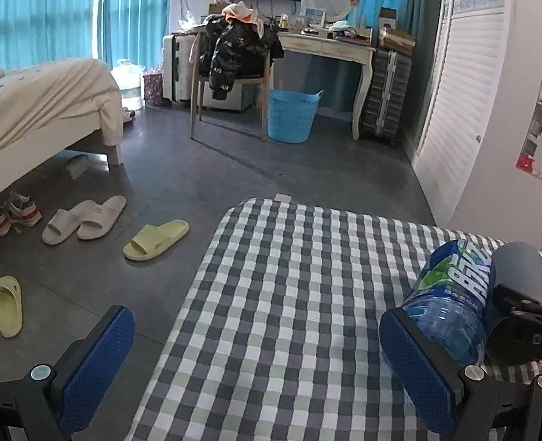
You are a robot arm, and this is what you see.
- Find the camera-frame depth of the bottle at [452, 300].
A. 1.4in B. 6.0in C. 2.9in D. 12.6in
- B.
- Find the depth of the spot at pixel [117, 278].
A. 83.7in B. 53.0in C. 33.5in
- C.
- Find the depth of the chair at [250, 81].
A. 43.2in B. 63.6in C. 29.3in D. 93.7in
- B.
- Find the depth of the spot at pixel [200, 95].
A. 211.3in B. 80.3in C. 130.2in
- B.
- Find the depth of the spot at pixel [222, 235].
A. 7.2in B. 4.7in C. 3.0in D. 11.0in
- D.
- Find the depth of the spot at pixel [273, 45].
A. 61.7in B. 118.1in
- A.
